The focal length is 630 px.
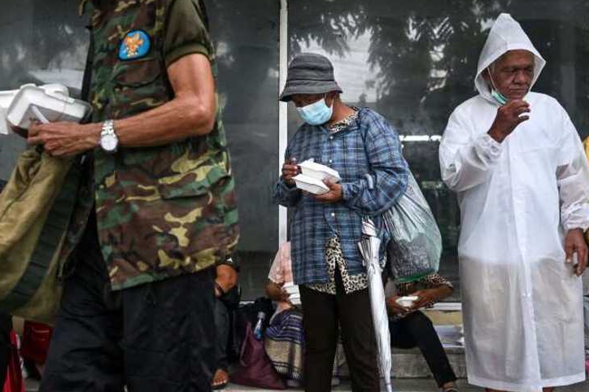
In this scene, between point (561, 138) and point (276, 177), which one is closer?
point (561, 138)

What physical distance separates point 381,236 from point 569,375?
4.18 ft

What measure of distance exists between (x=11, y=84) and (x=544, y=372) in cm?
452

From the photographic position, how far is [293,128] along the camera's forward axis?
5.12 m

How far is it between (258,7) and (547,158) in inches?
109

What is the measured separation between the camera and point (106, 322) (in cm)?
191

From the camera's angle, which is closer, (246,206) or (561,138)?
(561,138)

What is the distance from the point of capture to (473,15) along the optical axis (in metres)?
5.19

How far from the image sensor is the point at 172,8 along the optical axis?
1.82 metres

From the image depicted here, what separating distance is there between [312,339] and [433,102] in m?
2.69

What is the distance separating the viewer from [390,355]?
3.11 metres

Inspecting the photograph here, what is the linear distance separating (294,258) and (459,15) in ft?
9.85

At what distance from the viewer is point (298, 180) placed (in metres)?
3.00

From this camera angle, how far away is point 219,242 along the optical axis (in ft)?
5.96

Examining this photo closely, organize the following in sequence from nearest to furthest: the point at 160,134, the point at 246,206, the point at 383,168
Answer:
the point at 160,134
the point at 383,168
the point at 246,206

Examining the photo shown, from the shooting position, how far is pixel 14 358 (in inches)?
131

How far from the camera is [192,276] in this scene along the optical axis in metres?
1.82

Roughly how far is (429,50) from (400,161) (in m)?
2.35

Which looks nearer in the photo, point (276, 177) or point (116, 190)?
point (116, 190)

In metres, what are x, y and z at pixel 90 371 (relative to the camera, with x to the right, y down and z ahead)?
(-0.60, 0.51, 1.84)

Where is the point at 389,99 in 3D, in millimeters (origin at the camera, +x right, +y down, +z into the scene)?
(780, -795, 5190)

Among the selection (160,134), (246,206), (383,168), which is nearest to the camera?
(160,134)

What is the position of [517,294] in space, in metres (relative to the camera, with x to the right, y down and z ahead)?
(1.17, 0.52, 3.31)
